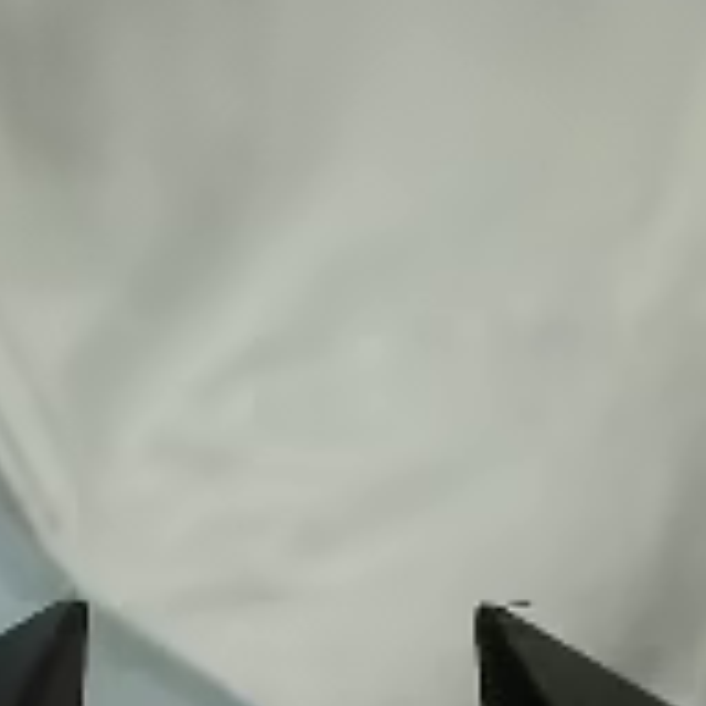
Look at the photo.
Input: Point (300,306) closer than 40 cm to the lens? Reply YES or NO.
Output: YES
Input: how far between point (173,543) and point (311,372)
A rough figure will do.
Output: 4 cm
Input: How far is point (173,543) from me, looking through this camera? A rough figure will do.
Output: 24 cm
Input: Depth of point (427,295) from the viewer? A rough figure will do.
Output: 25 cm
Input: Going by depth from the camera, is point (13,366) the nearer one relative to point (637,113)? Reply YES or NO.
Output: YES
Input: Tell me the distance from the camera to point (377,140). A rough figure will do.
Output: 22 cm
